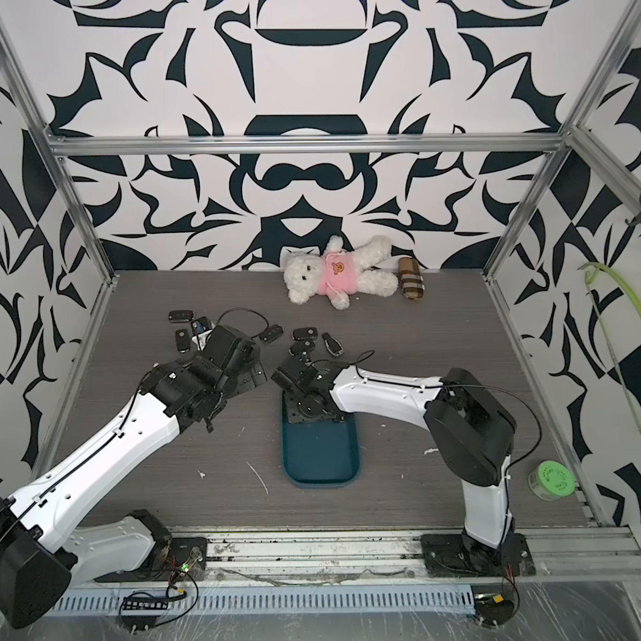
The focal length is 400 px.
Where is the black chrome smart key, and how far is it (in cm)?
(332, 344), 105.1 cm
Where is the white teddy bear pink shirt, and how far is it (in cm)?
(339, 273), 111.2 cm
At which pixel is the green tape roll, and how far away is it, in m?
(550, 481), 0.805 m
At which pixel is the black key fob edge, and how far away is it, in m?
(298, 334), 1.065 m
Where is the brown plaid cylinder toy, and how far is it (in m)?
(412, 283), 1.160 m
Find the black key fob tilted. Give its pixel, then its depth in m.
(270, 334), 1.063 m
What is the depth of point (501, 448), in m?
0.514
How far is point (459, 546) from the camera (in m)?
0.760
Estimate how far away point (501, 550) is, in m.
0.635
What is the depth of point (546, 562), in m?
0.753
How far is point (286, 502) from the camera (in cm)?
82.4
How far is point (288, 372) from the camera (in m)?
0.734
